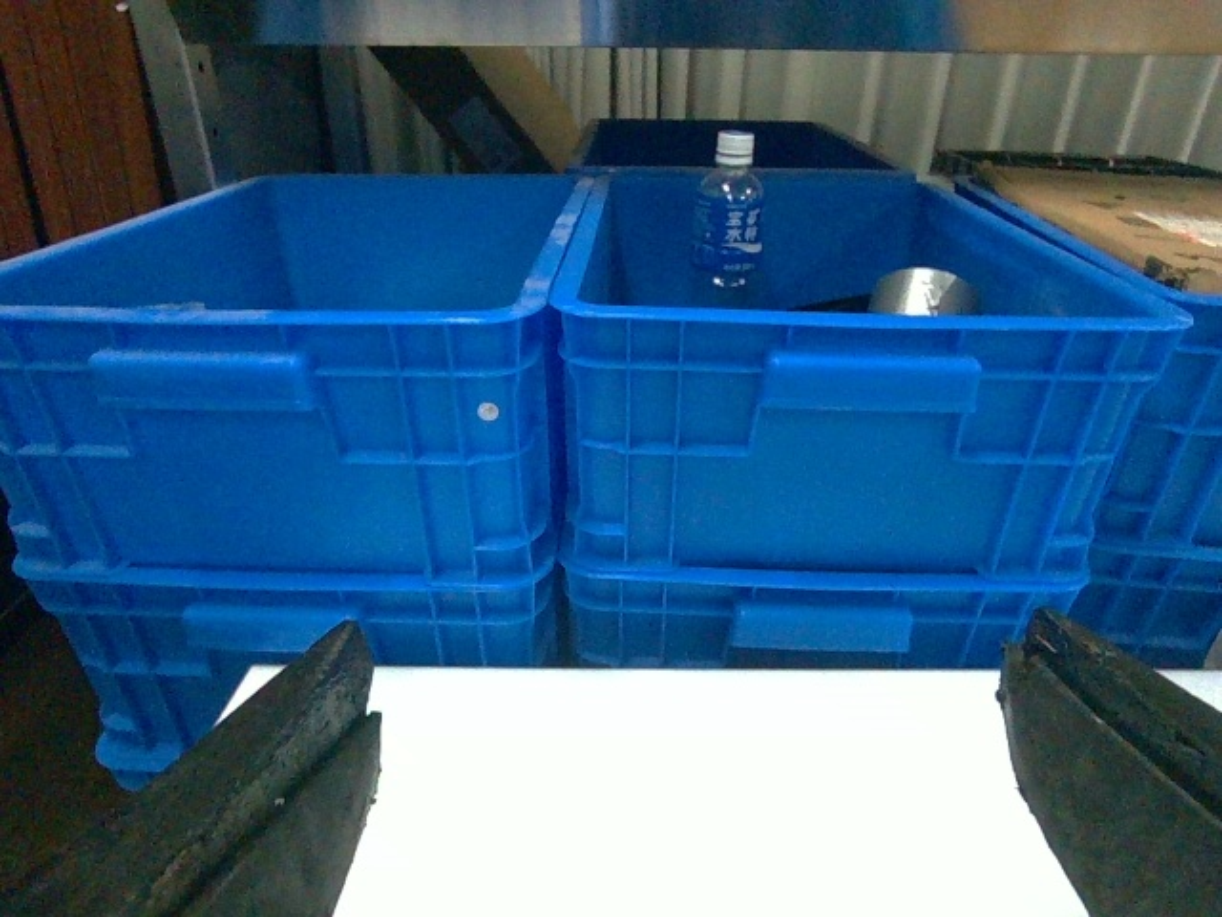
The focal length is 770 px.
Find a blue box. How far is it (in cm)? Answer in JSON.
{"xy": [757, 434], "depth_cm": 40.2}
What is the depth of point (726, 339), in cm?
37.4
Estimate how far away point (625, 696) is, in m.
0.434
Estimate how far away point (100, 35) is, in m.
0.809
